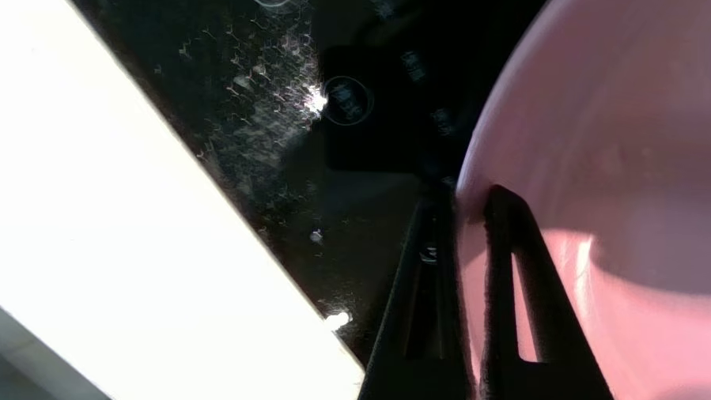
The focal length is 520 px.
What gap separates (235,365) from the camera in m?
0.179

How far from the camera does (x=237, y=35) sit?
4.51 inches

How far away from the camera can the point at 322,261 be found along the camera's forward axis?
14.5cm

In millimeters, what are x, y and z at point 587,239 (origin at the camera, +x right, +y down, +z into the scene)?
(63, 11, 132)

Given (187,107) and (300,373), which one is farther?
(300,373)

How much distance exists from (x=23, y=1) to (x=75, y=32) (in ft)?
0.038

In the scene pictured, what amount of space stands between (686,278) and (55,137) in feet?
0.561

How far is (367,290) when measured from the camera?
5.85 inches

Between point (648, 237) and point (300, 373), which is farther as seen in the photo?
point (300, 373)

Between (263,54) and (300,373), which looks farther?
(300,373)

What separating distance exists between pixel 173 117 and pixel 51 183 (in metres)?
0.046

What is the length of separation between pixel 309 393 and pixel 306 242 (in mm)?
70

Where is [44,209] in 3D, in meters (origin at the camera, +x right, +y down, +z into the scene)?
(-0.086, 0.003, 0.154)

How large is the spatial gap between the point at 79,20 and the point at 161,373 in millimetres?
121

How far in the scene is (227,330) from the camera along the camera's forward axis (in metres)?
0.170

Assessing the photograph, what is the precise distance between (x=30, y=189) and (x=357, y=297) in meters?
0.094

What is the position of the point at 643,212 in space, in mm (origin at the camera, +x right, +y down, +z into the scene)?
(75, 3, 125)

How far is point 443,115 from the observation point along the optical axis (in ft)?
0.378

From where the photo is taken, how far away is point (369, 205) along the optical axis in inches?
5.19

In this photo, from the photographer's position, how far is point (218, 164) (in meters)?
0.133

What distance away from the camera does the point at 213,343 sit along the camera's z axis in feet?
0.573
